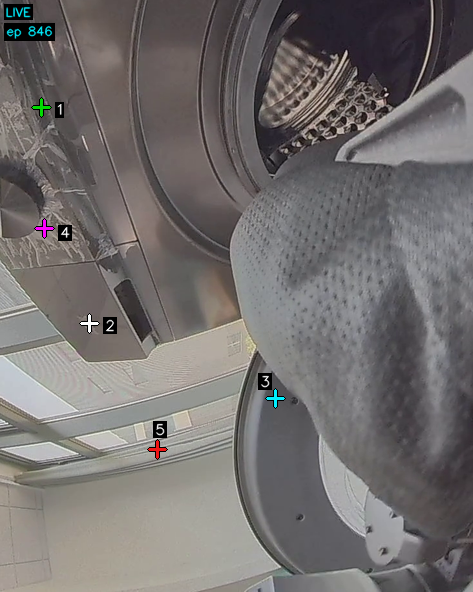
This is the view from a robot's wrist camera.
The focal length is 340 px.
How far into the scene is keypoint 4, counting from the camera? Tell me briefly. Somewhere near 216 millimetres.
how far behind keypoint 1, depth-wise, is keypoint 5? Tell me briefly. My estimate is 3306 millimetres.
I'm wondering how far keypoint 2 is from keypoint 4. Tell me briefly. Somewhere around 147 millimetres.
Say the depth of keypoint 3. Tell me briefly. 355 millimetres or so.
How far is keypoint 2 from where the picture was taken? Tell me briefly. Estimated at 339 millimetres.
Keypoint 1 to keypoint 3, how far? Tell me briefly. About 329 millimetres.
